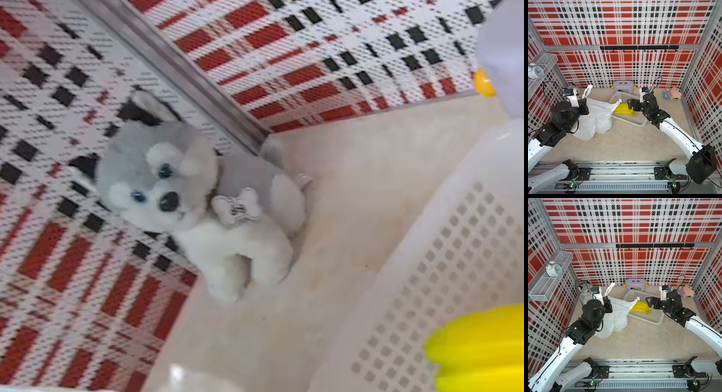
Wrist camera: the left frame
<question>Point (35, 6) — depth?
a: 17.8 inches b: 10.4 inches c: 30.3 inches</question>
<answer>c</answer>
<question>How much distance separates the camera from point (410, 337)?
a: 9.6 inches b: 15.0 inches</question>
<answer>b</answer>
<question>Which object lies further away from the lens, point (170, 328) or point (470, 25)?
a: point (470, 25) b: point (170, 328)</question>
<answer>b</answer>
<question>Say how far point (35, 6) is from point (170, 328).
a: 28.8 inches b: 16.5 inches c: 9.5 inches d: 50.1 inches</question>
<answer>b</answer>
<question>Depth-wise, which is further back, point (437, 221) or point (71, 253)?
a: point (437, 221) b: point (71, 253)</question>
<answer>b</answer>
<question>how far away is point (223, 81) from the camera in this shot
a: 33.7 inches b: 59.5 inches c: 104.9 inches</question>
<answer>a</answer>
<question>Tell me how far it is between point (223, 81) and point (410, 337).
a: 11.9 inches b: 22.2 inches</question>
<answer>b</answer>
